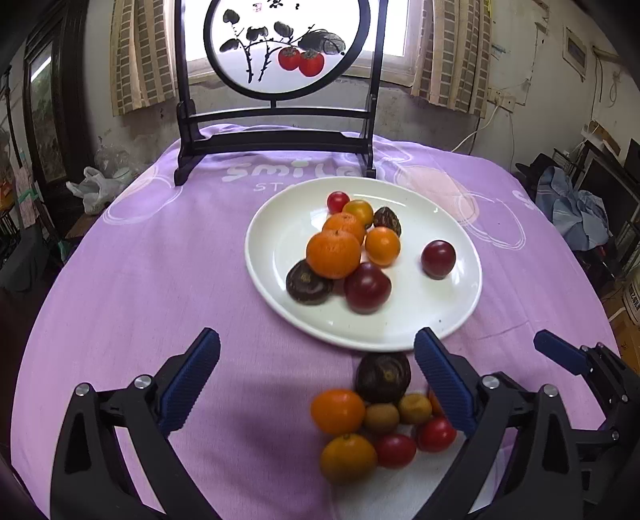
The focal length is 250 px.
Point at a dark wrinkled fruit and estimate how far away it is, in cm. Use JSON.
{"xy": [307, 287], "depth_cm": 21.0}
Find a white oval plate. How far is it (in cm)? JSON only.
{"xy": [281, 230], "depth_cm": 27.9}
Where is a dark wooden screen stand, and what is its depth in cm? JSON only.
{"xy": [194, 145], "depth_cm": 39.9}
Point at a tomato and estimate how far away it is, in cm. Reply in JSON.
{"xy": [434, 436], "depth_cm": 12.6}
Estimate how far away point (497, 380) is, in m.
0.062
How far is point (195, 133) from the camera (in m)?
0.396
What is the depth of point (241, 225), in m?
0.295
